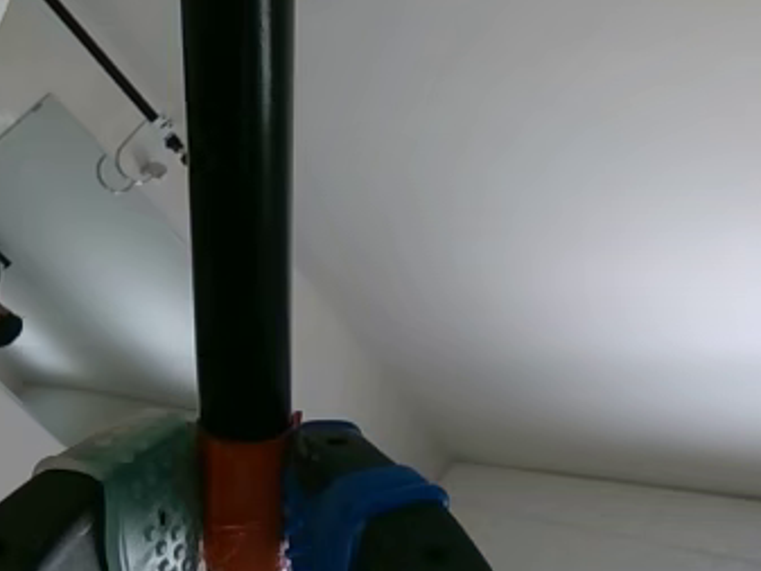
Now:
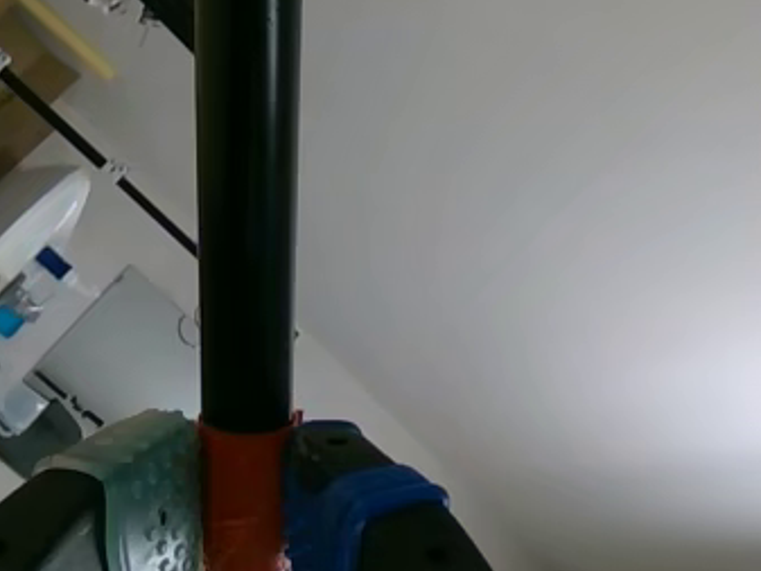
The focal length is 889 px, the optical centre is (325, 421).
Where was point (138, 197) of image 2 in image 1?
[62, 12]
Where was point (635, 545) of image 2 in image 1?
[536, 437]
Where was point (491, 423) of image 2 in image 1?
[410, 302]
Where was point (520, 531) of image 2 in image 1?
[426, 414]
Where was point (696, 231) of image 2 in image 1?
[641, 124]
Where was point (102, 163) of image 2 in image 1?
out of view
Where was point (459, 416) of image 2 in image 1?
[380, 292]
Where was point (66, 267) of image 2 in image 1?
out of view
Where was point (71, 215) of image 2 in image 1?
out of view
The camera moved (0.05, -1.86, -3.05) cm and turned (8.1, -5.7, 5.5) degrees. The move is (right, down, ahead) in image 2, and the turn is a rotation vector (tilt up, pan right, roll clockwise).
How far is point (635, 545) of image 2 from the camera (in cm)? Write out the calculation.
Same point in image 1: (536, 437)
Lens distortion: small
Without the rotation = (536, 437) rotated by (-8.1, 5.7, -5.5) degrees = (642, 540)
Parallax in x = 642 − 635 = 7 px, too small to triangulate
Estimated depth ≈ 241.6 cm
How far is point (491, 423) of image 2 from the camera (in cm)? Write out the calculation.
Same point in image 1: (410, 302)
Lens distortion: small
Without the rotation = (410, 302) rotated by (-8.1, 5.7, -5.5) degrees = (493, 416)
Parallax in y = 416 − 423 = -7 px, too small to triangulate
Estimated depth ≈ 236.6 cm
